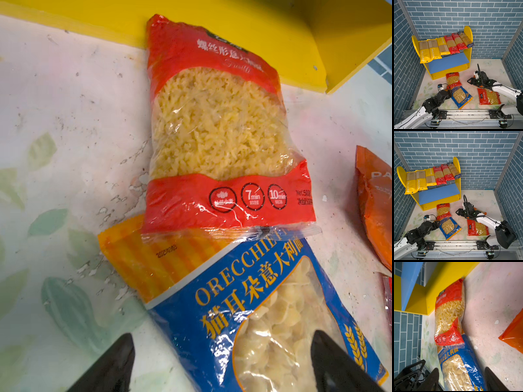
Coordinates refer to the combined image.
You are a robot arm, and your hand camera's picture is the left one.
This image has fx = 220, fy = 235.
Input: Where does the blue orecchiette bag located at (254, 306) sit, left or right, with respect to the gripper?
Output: Right
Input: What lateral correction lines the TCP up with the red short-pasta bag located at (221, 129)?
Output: 3 millimeters to the right
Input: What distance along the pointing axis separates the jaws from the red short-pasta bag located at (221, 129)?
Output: ~140 millimeters
